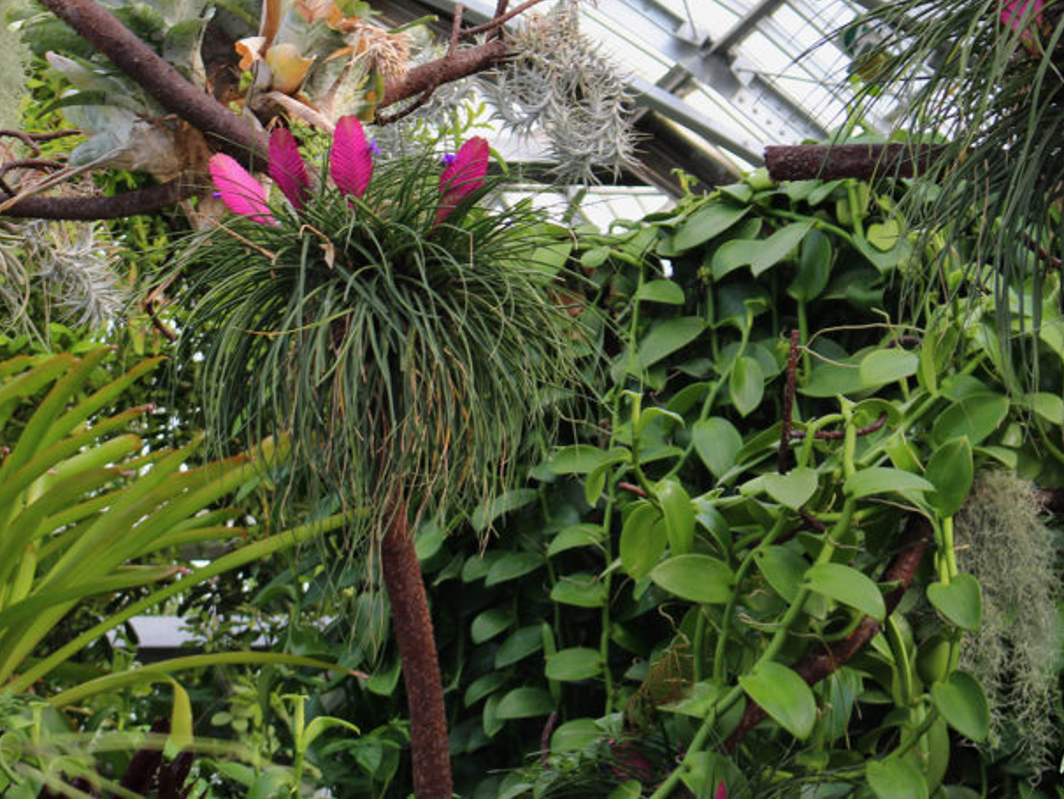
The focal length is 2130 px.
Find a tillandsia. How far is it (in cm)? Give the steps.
Location: (380, 323)
Edge pixels: (204, 229), (550, 424)
Apparent size = sqrt((550 - 204)**2 + (424 - 229)**2) = 397 px
True size ~ 42.4 cm
Distance = focal length * true size / apparent size = 2130 * 42.4 / 397 = 227.5 cm
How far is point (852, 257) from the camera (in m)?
2.814
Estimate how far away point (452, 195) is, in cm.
230.7
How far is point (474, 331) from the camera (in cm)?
227.8
